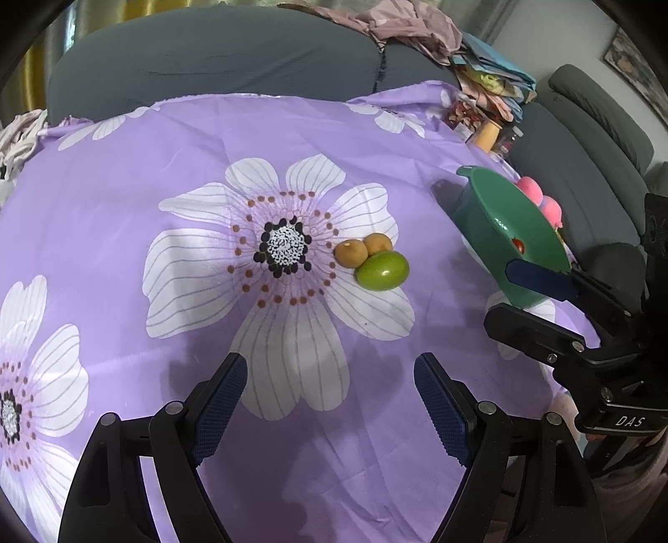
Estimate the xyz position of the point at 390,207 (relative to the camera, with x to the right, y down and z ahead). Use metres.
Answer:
(0.060, -0.083, 0.255)

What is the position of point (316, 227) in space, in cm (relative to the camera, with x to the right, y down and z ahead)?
(-1.5, -5.2, 22.1)

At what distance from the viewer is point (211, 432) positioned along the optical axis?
0.071 m

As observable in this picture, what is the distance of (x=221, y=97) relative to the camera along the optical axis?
0.340 meters

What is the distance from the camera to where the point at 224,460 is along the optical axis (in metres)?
0.112

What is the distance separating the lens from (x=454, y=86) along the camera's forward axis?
0.518 m

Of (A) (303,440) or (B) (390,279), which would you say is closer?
(A) (303,440)

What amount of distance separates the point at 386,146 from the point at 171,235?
350 mm

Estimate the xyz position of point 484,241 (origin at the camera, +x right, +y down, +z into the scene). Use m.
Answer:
(0.160, -0.048, 0.236)

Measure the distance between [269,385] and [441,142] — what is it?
554mm

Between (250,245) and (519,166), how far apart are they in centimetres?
88.7

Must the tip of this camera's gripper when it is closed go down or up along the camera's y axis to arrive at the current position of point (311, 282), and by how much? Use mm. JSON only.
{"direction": "up", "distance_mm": 38}

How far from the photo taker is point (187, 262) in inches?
6.24

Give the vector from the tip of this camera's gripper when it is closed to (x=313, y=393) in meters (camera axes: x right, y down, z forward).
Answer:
(-0.012, 0.036, 0.031)

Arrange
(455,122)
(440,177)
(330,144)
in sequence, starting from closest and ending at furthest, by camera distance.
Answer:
(330,144) < (440,177) < (455,122)

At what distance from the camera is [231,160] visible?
24.2 cm

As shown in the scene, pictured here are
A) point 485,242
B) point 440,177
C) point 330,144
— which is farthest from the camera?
point 440,177

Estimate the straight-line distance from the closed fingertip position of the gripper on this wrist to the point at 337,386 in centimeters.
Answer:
5.2

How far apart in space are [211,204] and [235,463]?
0.612 feet

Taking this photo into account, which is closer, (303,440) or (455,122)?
(303,440)

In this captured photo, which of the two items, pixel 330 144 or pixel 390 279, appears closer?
pixel 390 279

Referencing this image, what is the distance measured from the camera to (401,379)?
18.5 cm

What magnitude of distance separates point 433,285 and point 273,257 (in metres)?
0.150

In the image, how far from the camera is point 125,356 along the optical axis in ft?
0.391

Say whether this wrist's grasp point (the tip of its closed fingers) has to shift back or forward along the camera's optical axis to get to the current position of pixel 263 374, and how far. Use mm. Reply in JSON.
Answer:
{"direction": "forward", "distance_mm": 22}

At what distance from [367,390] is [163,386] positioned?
5.34 inches

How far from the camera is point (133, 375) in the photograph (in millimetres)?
116
